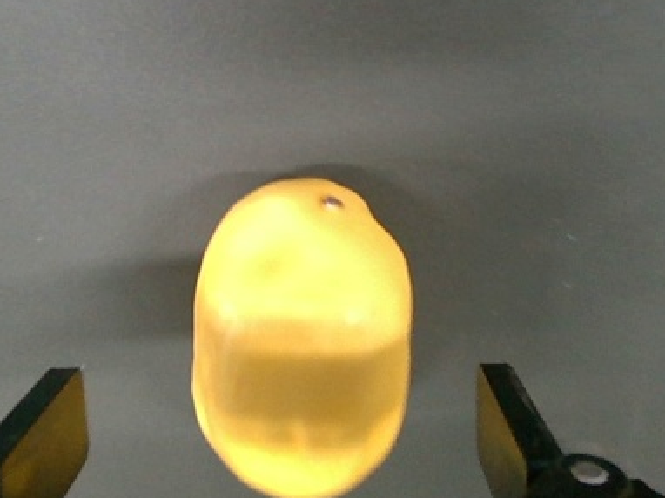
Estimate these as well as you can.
How far must I translate sideways so my jaws align with the potato, in centimetres? Format: JSON Use signs: + is left.
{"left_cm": -0.5}
Find how much the potato is above or below the end effector axis, per the wrist camera. I need it in centimetres. Format: JSON Use signs: + is down.
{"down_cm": -2.8}
